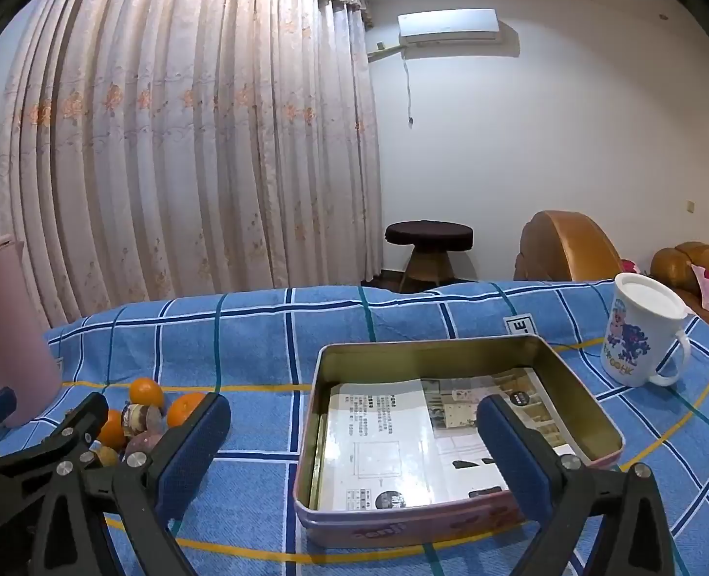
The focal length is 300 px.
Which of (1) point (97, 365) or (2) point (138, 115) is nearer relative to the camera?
(1) point (97, 365)

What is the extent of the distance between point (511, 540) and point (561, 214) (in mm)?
1442

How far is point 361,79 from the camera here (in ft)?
6.391

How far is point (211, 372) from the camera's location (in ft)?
0.870

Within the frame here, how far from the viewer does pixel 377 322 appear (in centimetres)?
28.2

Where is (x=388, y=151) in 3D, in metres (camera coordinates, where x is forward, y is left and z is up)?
(2.329, -0.286, 1.150)

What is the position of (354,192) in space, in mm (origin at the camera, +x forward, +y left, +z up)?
(2107, -1, 694)

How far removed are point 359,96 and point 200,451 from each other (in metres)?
2.457

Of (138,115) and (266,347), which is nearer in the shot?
(266,347)

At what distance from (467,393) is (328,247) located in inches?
70.48

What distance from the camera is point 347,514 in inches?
4.14

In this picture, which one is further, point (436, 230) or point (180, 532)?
point (436, 230)

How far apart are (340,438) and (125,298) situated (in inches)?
39.17

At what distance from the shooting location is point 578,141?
64.10 inches

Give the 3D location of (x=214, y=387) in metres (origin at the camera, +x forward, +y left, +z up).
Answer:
(0.256, 0.136, -0.094)

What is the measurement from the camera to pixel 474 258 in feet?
7.732

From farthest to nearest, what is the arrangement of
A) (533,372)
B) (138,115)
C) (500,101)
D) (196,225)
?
(500,101)
(196,225)
(138,115)
(533,372)

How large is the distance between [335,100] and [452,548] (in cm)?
216.8

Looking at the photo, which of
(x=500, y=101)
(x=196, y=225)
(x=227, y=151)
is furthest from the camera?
(x=500, y=101)

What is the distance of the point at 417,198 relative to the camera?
238.6 centimetres

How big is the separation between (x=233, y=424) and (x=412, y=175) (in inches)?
95.89

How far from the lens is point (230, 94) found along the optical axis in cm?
104.0

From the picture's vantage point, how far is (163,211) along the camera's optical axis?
957 mm
